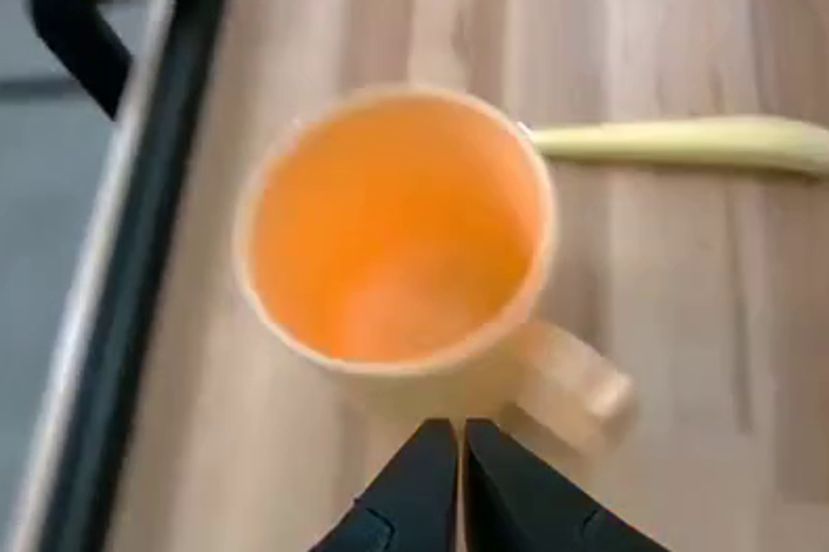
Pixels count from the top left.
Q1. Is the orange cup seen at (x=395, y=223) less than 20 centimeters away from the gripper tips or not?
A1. yes

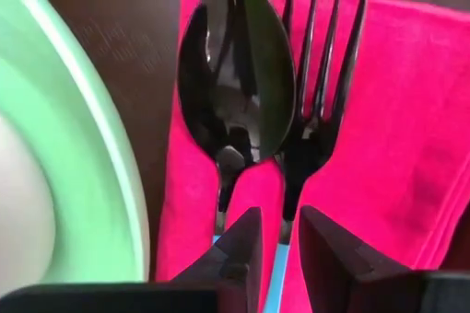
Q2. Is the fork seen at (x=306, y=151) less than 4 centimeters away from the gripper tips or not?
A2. yes

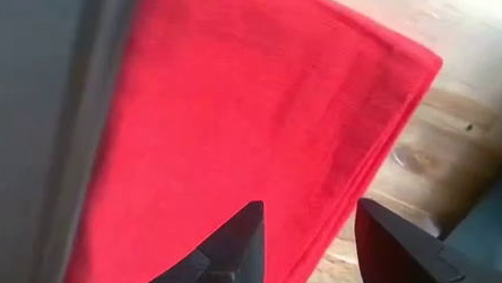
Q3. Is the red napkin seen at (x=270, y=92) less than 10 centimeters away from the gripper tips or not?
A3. yes

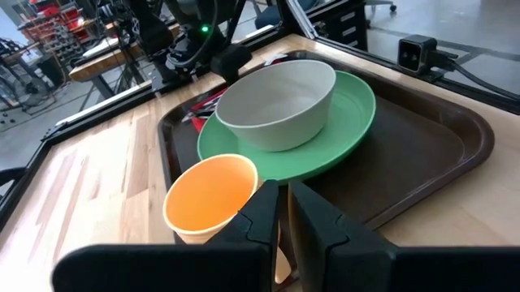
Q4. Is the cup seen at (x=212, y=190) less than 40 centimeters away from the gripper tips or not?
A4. yes

